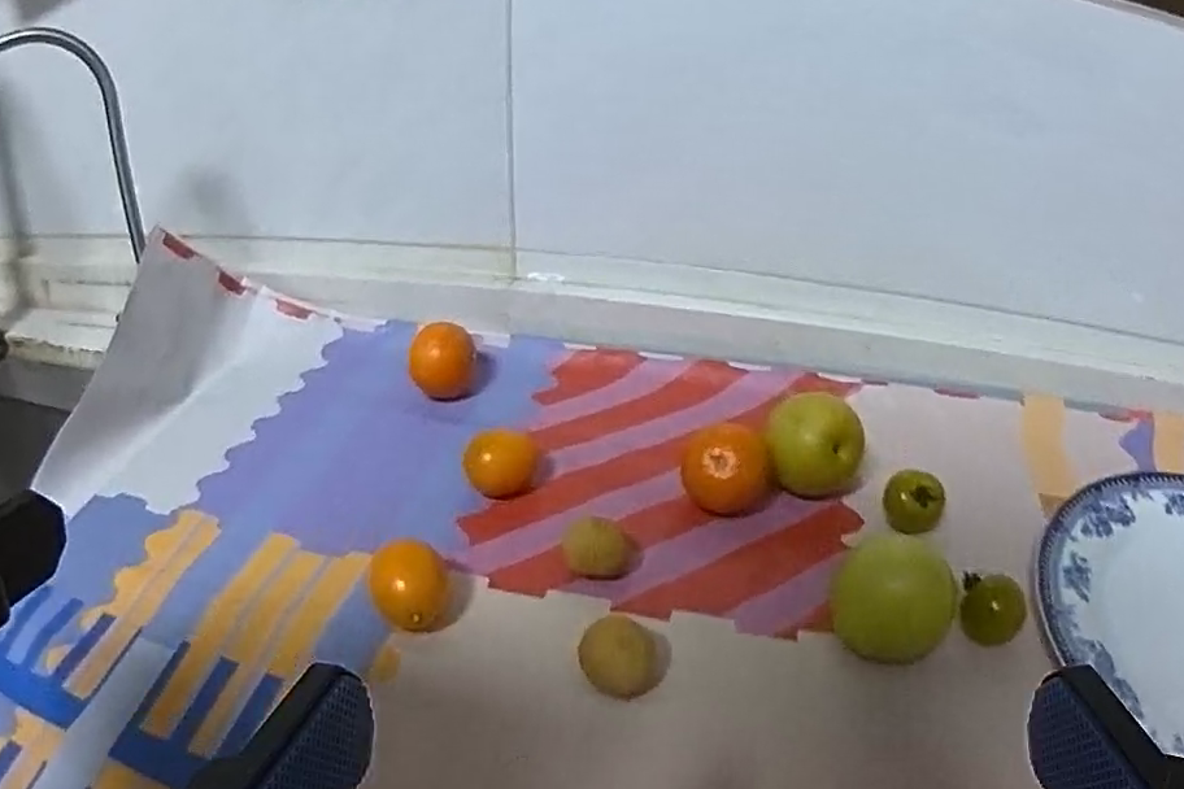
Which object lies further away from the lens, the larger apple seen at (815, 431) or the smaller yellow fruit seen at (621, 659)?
The larger apple lies farther out.

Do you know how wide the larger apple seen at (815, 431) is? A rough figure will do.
That'd be about 4 cm.

